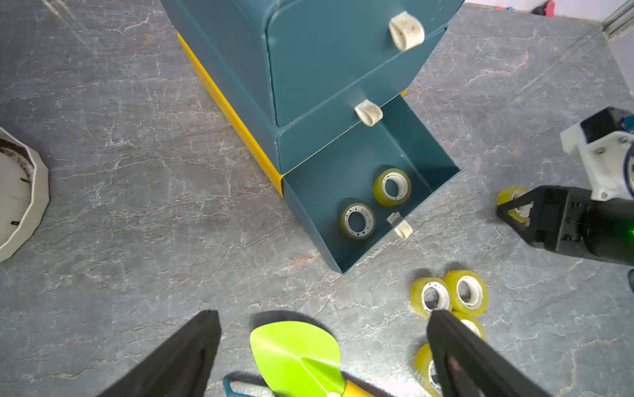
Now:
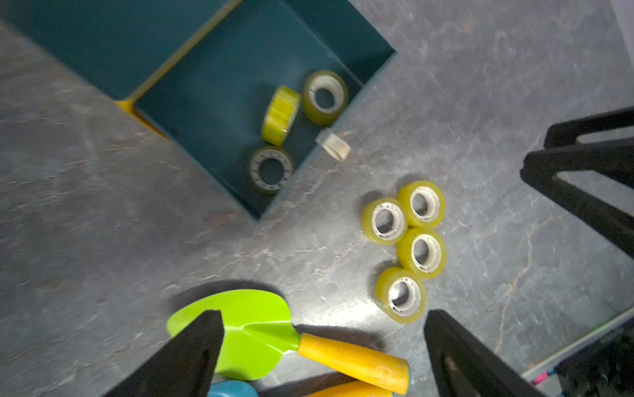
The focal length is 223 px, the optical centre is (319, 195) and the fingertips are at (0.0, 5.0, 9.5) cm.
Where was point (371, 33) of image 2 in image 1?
[440, 152]
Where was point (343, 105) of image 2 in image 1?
[406, 196]
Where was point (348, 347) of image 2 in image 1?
out of view
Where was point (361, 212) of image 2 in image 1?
[411, 285]
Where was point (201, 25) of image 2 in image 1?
[335, 138]
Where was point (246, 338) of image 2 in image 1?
[300, 369]
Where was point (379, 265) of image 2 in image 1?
[421, 337]
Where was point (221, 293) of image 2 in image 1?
[289, 322]
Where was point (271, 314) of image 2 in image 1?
[324, 353]
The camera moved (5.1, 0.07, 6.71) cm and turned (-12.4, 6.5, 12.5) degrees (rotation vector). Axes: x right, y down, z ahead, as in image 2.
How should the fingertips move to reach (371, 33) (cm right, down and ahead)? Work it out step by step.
Match in image 1: (440, 152)
Lens distortion: small, but non-square pixels can throw off triangulation
Depth ≈ 19.8 cm
Right of the camera ≈ 4.6 cm
Down from the camera ≈ -13.4 cm
Offset = (right, down, depth) − fingertips = (4.6, -13.4, 19.8) − (0.0, 5.0, 9.5) = (4.6, -18.4, 10.3) cm
Between the fingers? no
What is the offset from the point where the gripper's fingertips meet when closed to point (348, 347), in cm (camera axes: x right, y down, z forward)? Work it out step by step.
Match in image 1: out of view, so can't triangulate
Depth ≈ 20.4 cm
Right of the camera ≈ 2.7 cm
Down from the camera ≈ 13.0 cm
Offset = (right, down, depth) − fingertips = (2.7, 13.0, 20.4) − (0.0, 5.0, 9.5) = (2.7, 8.0, 10.9) cm
Between the fingers? no
